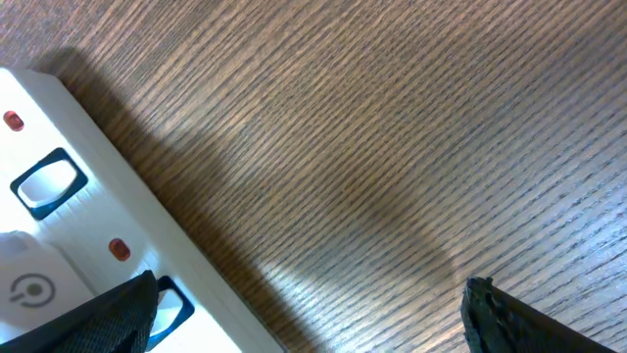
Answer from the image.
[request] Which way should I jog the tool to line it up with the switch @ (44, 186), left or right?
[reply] Left for the switch @ (44, 186).
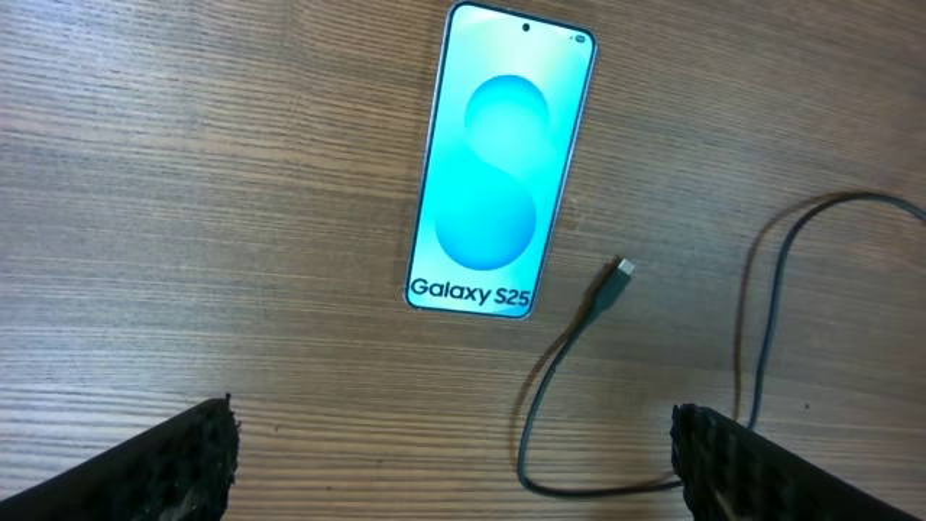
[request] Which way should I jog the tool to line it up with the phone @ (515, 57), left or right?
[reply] Right for the phone @ (515, 57).
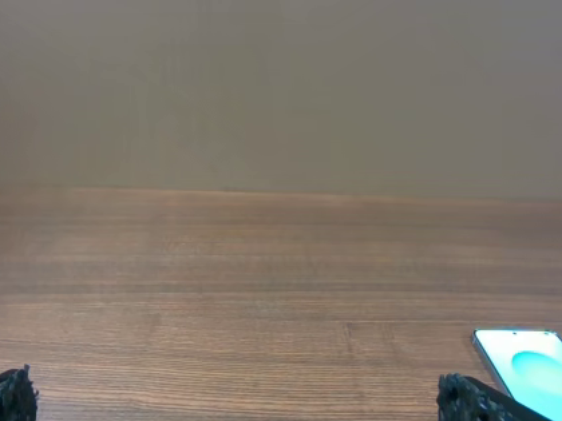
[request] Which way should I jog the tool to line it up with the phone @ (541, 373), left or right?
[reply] Right for the phone @ (541, 373).
